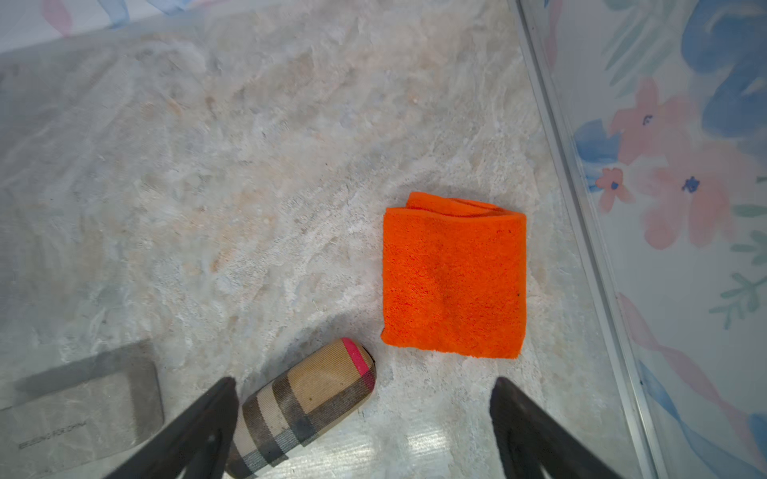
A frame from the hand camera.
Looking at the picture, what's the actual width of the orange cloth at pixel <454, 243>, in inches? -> 5.6 inches
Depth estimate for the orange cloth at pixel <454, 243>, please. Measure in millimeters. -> 270 millimeters
